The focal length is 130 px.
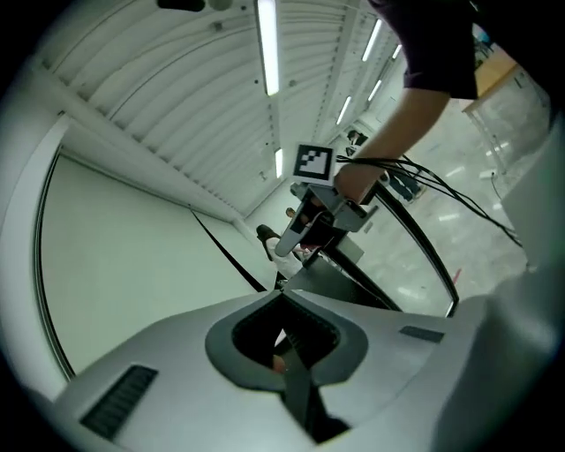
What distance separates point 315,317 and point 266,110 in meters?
2.822

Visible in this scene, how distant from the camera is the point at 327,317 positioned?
64 mm

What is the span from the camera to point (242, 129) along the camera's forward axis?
190.9 cm

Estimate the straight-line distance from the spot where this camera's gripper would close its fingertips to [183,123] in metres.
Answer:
1.975

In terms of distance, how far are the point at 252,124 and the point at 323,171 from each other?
2.542 m

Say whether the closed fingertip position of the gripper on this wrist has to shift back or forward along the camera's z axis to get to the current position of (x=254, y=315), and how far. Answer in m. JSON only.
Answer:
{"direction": "back", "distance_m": 0.039}

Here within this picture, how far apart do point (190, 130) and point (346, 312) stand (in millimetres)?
2077

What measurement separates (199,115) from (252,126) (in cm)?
106.3

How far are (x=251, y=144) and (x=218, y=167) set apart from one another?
2.624 feet

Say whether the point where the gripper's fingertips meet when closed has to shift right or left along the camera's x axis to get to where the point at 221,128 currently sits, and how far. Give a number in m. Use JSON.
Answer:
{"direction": "left", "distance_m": 0.908}

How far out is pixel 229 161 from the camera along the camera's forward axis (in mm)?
2254

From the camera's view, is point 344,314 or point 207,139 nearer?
point 344,314

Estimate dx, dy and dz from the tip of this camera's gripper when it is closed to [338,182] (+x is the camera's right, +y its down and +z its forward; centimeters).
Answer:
(8.3, -12.3, 9.2)

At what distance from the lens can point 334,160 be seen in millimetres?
178

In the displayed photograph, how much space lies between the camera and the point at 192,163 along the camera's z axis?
1.645 metres

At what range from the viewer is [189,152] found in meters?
1.465

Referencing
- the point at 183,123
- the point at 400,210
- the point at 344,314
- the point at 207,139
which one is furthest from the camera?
the point at 207,139

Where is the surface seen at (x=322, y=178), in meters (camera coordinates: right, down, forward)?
(0.057, -0.067, 0.181)

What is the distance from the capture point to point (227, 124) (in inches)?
63.98

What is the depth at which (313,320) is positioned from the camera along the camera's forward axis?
0.070 meters

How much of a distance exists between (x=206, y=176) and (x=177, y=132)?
3.087 ft

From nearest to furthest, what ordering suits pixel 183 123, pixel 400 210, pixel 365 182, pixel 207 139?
1. pixel 365 182
2. pixel 400 210
3. pixel 183 123
4. pixel 207 139

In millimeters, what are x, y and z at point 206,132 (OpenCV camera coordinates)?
(-1048, -1263, 1459)

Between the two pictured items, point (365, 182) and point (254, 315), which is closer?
point (254, 315)

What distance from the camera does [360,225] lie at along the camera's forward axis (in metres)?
0.206

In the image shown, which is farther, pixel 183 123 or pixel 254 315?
pixel 183 123

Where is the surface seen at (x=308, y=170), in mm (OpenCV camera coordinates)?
(38, -80, 186)
